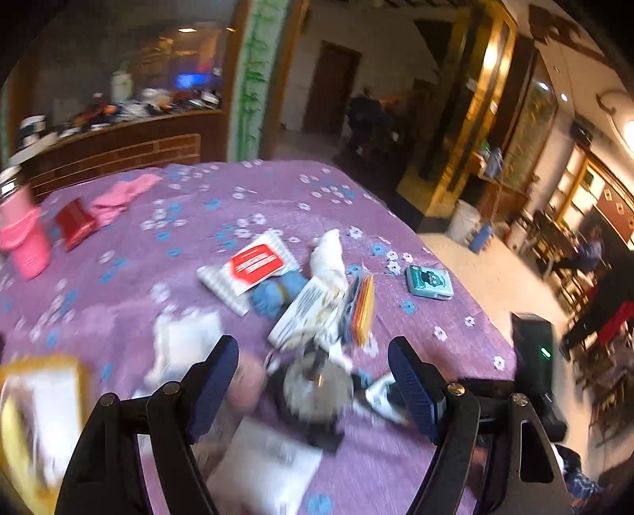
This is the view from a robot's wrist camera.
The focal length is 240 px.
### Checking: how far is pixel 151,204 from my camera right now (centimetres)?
About 37.4 centimetres from the camera.

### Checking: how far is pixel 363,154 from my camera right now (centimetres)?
About 295.0 centimetres from the camera.

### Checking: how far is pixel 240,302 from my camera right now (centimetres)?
About 25.9 centimetres from the camera.

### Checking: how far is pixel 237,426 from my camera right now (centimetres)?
About 17.4 centimetres from the camera.

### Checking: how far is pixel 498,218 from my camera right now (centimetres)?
About 292.9 centimetres from the camera.

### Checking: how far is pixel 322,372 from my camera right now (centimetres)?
About 18.1 centimetres from the camera.

